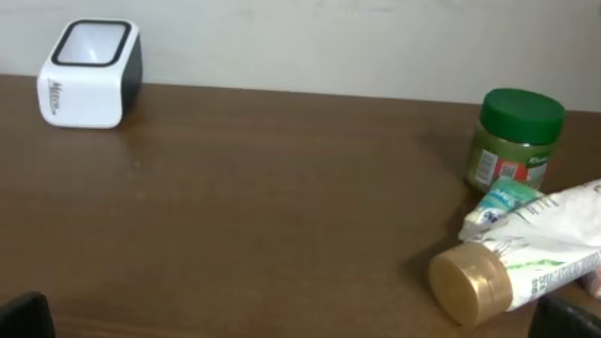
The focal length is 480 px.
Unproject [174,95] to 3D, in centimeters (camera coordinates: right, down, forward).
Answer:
(-16.0, -9.3, 59.5)

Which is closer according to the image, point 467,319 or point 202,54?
point 467,319

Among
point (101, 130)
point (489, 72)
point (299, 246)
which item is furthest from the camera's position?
point (489, 72)

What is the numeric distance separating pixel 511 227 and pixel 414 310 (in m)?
0.088

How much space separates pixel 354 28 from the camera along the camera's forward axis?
579mm

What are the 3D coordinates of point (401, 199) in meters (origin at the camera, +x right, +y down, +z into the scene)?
(0.090, 0.027, 0.430)

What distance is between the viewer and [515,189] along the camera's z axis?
0.393m

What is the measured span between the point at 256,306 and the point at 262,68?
1.208 ft

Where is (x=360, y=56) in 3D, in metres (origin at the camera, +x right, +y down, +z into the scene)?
(0.075, -0.143, 0.598)

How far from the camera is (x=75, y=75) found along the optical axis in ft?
1.583

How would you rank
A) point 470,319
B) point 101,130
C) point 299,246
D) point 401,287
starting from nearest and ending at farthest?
point 470,319 → point 401,287 → point 299,246 → point 101,130

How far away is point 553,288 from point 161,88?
494 mm

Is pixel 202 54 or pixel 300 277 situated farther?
pixel 202 54

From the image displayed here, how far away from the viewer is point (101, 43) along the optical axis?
518mm

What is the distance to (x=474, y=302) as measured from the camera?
292mm

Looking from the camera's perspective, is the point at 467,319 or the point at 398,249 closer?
the point at 467,319

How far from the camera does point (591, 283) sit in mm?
342

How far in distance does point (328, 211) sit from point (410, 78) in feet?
0.911

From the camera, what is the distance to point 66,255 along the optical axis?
347mm

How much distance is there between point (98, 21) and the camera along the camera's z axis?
543 millimetres

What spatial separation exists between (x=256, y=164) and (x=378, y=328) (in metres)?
0.213

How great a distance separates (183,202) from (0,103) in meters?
0.317

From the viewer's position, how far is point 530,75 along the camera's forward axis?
0.600m
